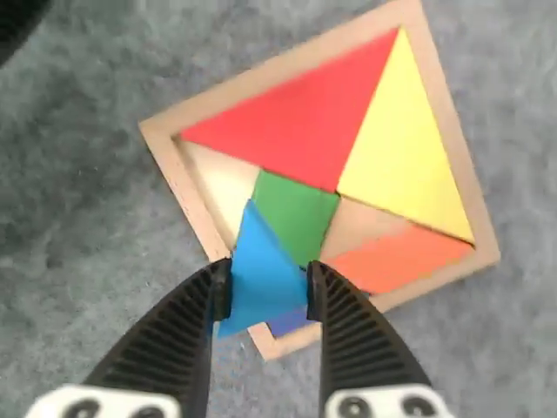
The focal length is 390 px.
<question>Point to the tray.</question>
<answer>171,160</answer>
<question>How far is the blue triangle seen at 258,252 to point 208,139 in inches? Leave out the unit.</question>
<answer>2.3</answer>
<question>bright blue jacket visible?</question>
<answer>no</answer>
